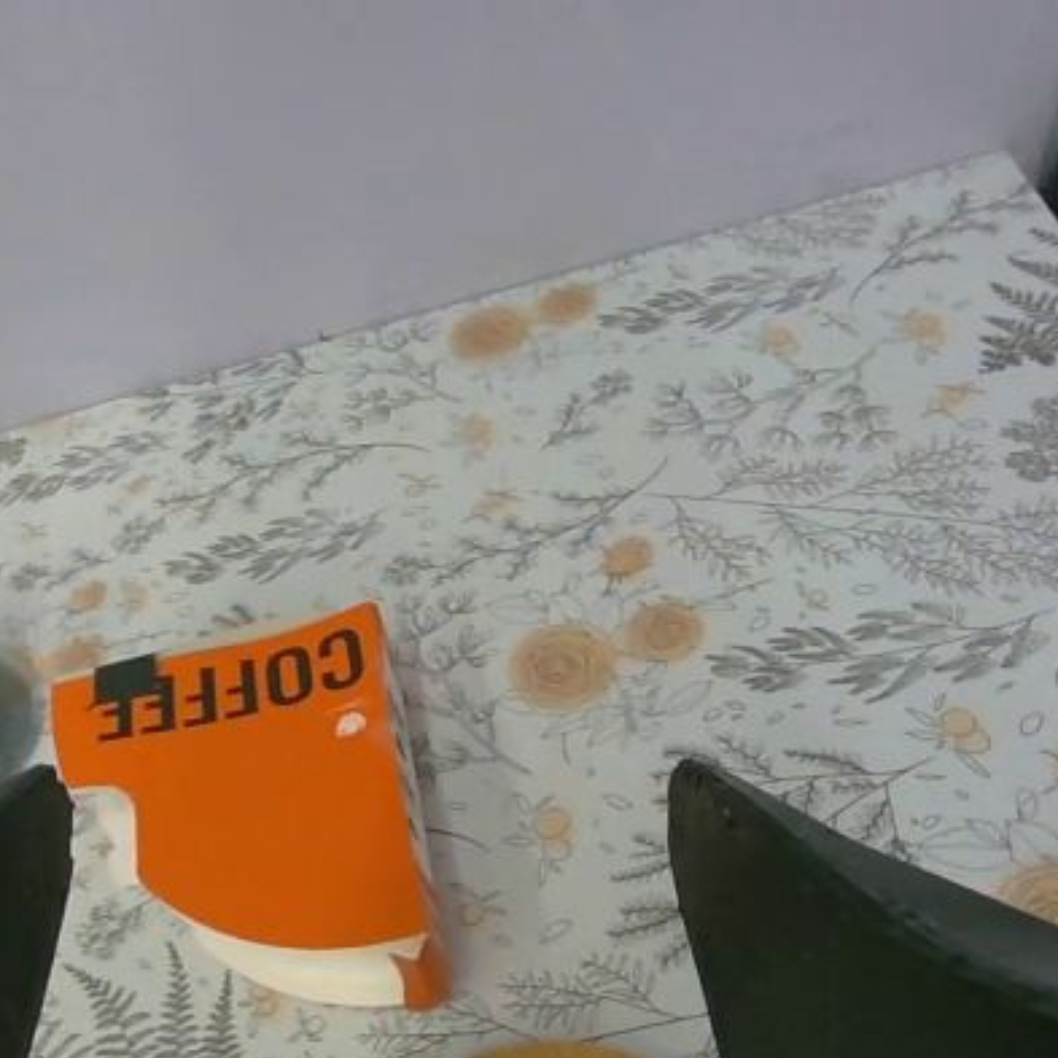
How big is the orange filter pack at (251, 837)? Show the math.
Physical size ≈ 12.6 cm
Endpoints: (213, 641), (281, 990)
Size in the image = √((281 - 213)² + (990 - 641)²) = 356 px
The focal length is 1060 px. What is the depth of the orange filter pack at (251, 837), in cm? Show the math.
Depth = focal length × physical size / size in the image = 1060 × 12.6 / 356 = 37.5 cm
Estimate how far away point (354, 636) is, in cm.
37.7
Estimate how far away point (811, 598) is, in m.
0.391
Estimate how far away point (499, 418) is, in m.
0.490
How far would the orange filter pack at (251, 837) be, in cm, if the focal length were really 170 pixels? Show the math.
Depth = focal length × physical size / size in the image = 170 × 12.6 / 356 = 6.0 cm
